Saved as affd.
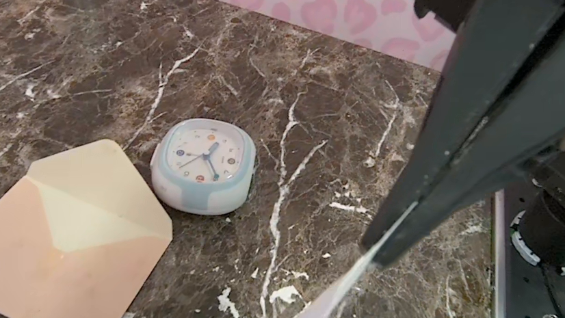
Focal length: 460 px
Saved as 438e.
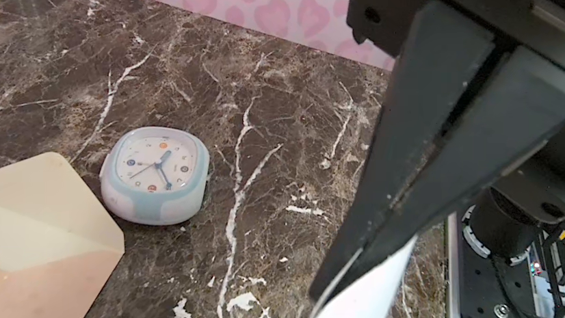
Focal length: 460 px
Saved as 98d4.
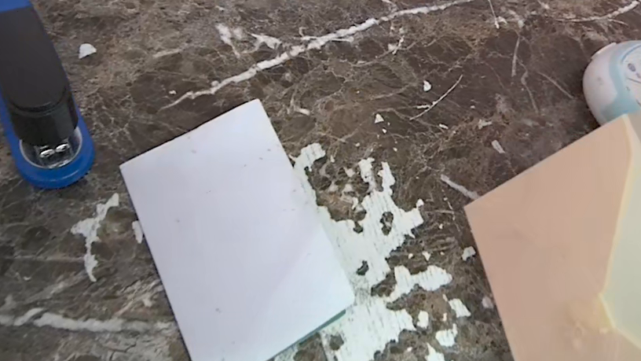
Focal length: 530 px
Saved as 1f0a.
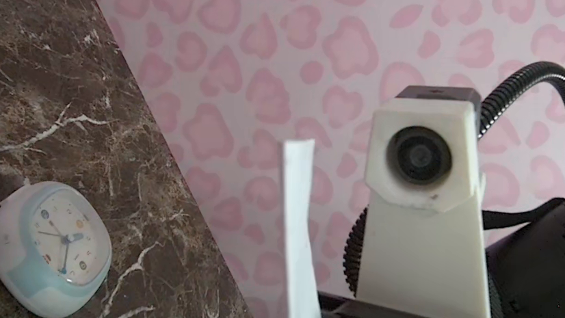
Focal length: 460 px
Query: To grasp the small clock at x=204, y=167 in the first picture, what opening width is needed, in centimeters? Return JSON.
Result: {"estimate_cm": 9.7}
